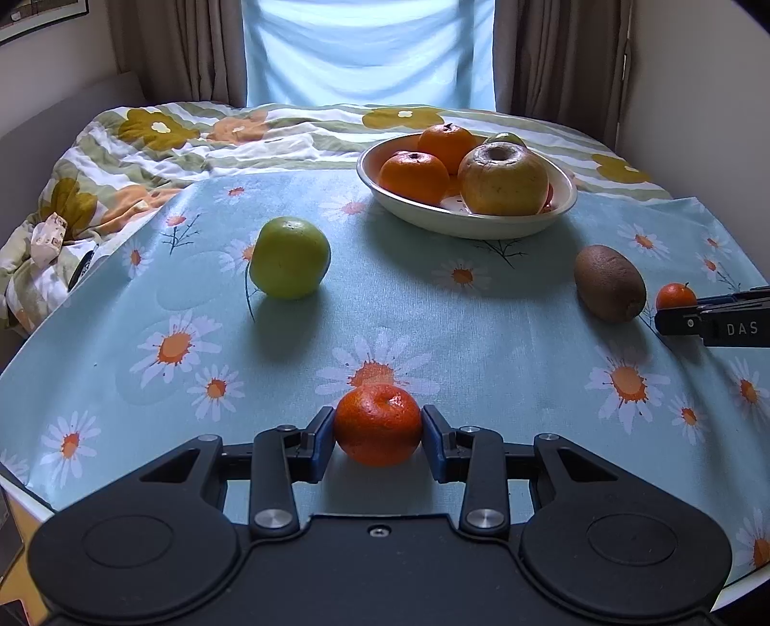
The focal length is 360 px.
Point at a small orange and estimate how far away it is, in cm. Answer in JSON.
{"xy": [378, 424], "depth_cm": 12.9}
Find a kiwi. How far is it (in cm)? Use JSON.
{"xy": [608, 281], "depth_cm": 19.4}
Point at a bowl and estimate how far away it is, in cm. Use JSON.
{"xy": [453, 220], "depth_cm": 23.7}
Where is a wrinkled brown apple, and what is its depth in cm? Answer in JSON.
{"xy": [501, 179], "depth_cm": 22.7}
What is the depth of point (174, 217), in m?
0.32
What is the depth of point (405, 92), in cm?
132.0
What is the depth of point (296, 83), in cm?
131.6
